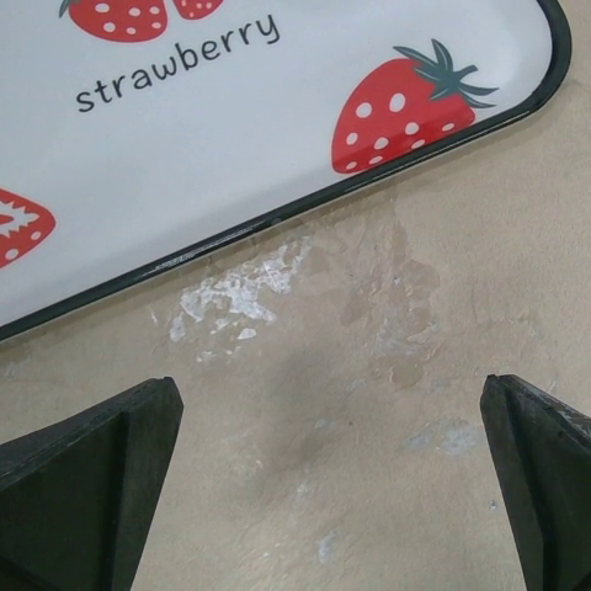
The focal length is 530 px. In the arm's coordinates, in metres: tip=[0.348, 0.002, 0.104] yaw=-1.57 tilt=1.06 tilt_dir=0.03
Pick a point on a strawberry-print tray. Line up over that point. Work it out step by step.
Strawberry-print tray: at (74, 138)
Spot straight below the gripper: (353, 401)
Offset right in the picture ≈ -0.138 m
Offset up in the picture ≈ 0.126 m
Picture right, in the arm's axes = (cos(yaw), sin(yaw)) = (cos(-1.57), sin(-1.57)) = (0.001, -1.000)
Picture up, in the arm's axes = (-sin(yaw), cos(yaw)) = (1.000, 0.001)
Move = offset right × picture right + offset up × picture up = -0.138 × (0.001, -1.000) + 0.126 × (1.000, 0.001) = (0.126, 0.138) m
Goal = tip + move = (0.348, 0.002) + (0.126, 0.138) = (0.474, 0.140) m
Length of the move = √(0.126² + 0.138²) = 0.187 m
Lined up to begin with (within 0.02 m)? 0.187 ≥ 0.02, so no
